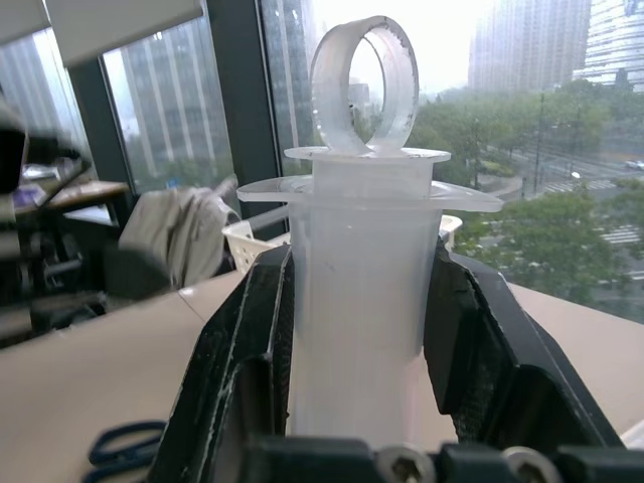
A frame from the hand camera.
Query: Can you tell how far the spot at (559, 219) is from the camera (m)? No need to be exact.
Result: Its depth is about 0.88 m.
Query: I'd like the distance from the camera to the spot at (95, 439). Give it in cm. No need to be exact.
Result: Somewhere near 37 cm.
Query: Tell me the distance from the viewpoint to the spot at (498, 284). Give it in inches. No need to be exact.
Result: Its depth is about 3 in.
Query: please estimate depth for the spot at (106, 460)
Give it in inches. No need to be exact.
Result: About 13 in.
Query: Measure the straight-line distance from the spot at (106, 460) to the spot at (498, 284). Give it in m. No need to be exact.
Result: Somewhere around 0.37 m.
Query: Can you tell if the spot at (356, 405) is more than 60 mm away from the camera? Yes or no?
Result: Yes
